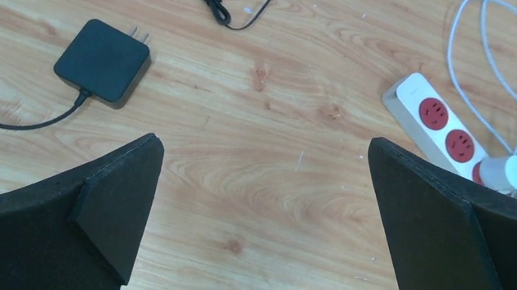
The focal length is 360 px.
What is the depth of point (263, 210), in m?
0.343
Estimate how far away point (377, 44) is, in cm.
42.9
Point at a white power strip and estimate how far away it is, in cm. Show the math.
Location: (446, 142)
Edge pixels: (420, 149), (457, 118)
Span in the image = √((457 - 420)² + (149 - 118)²) = 48 px
Real span ≈ 5.3 cm
Distance = focal length · real span / span in the image = 360 · 5.3 / 48 = 39.8 cm
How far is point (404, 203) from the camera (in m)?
0.112
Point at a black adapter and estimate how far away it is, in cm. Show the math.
Location: (103, 63)
Edge pixels: (88, 91), (119, 31)
Span in the image = √((119 - 88)² + (91 - 31)²) = 68 px
Real span ≈ 6.1 cm
Distance = focal length · real span / span in the image = 360 · 6.1 / 68 = 32.3 cm
